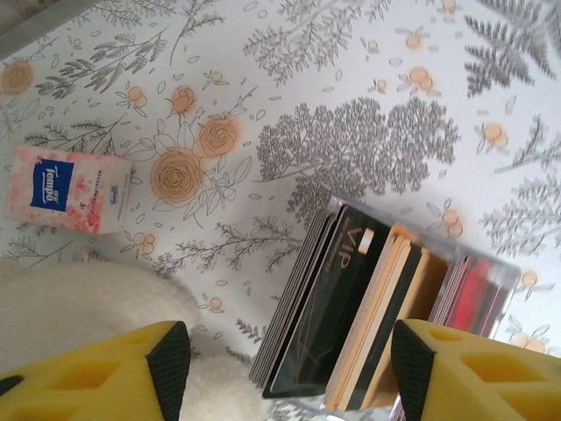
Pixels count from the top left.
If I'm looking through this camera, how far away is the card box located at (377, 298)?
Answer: 159 millimetres
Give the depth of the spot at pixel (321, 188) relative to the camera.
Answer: 229 millimetres
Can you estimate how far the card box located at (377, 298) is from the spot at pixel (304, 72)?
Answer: 161 millimetres
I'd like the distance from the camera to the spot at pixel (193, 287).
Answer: 236 millimetres
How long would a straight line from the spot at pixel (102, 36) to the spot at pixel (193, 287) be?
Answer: 205 millimetres
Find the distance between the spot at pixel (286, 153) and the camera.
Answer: 234 millimetres
